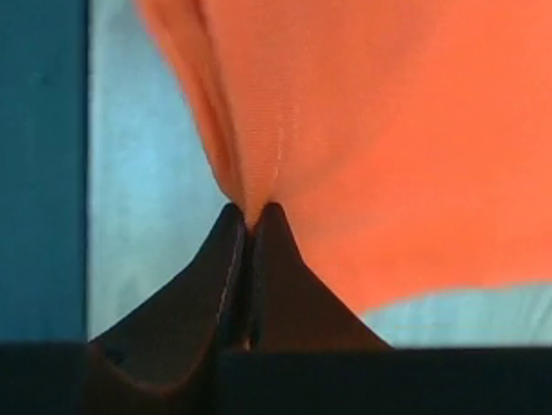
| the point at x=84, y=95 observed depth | 25.7 cm. |
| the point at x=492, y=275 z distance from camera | 27.3 cm. |
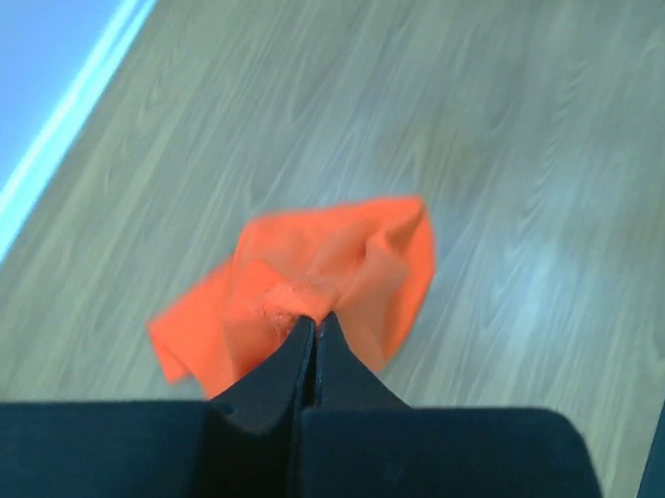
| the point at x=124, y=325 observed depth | 51.5 cm. |
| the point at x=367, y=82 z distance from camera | 57.8 cm. |
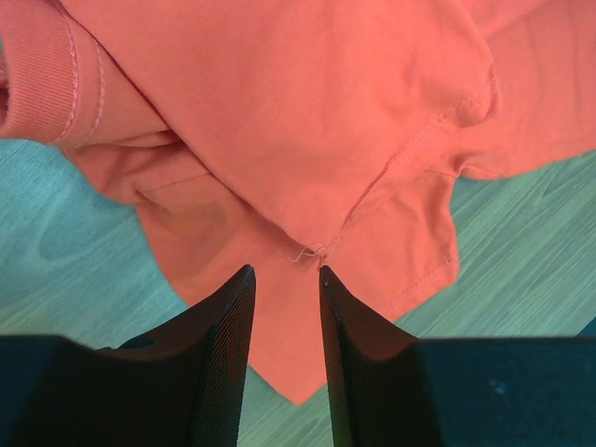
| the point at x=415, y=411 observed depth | 3.2 cm. |
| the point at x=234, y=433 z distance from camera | 9.7 cm. |
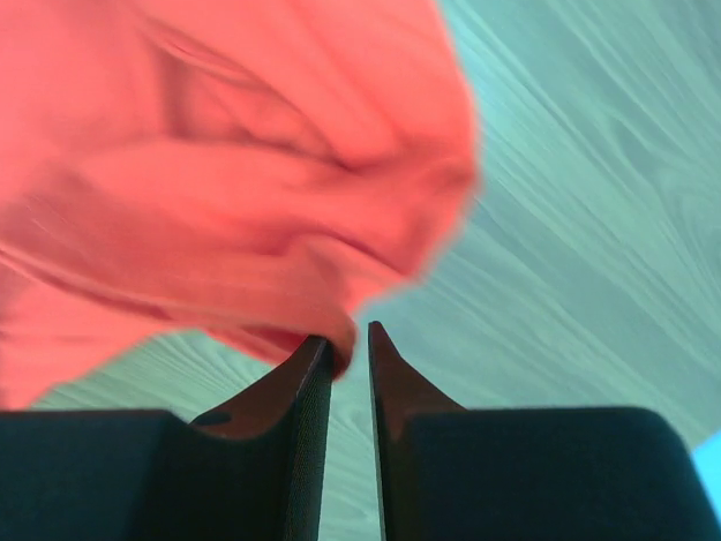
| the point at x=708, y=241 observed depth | 26.1 cm. |
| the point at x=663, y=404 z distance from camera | 32.6 cm. |
